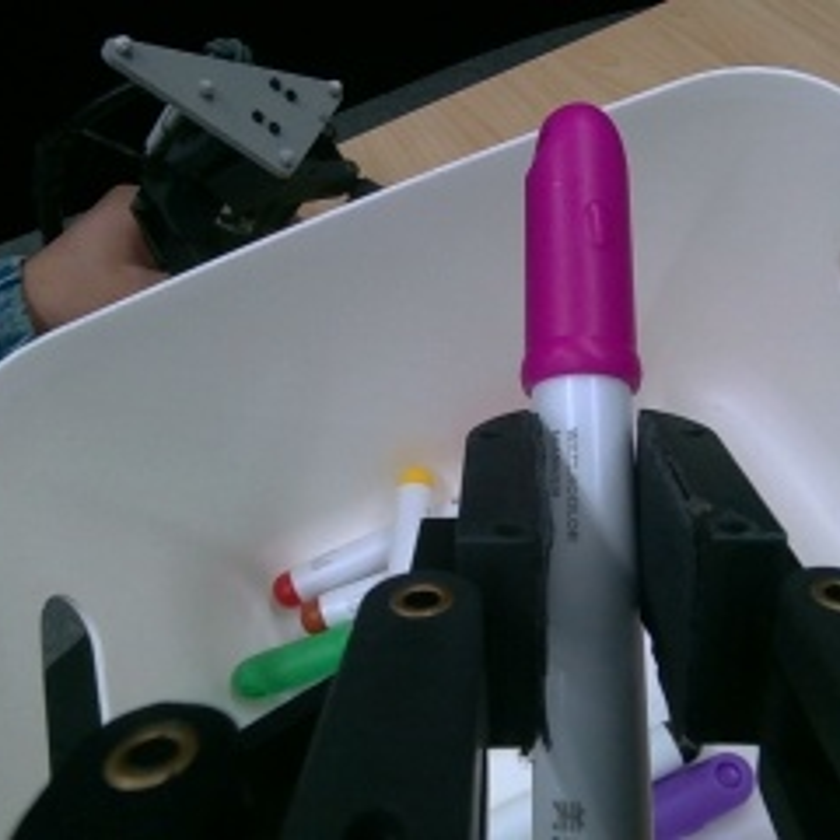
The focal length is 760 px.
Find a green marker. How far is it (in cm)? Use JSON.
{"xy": [295, 663], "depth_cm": 27.0}
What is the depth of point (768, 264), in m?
0.257
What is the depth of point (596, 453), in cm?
9.6
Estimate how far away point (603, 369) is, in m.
0.103
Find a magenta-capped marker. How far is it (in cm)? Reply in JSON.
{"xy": [579, 253], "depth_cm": 11.2}
